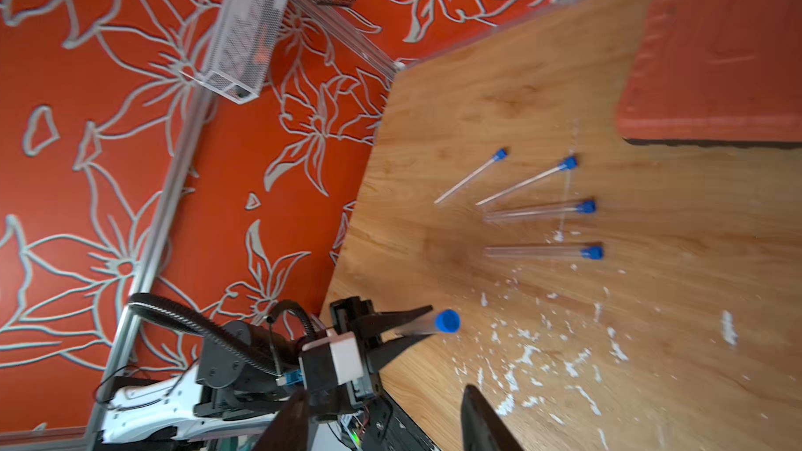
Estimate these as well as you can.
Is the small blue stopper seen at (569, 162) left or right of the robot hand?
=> right
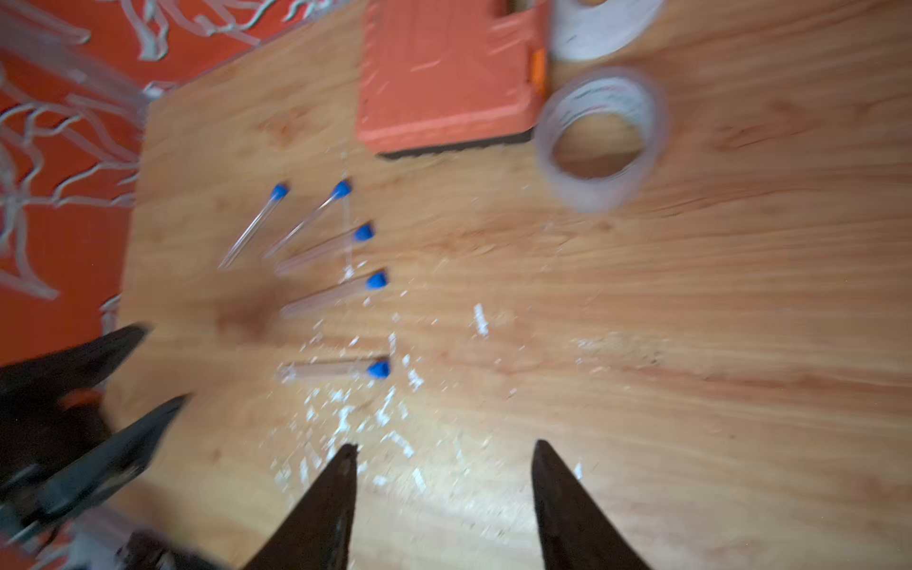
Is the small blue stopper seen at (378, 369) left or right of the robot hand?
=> left
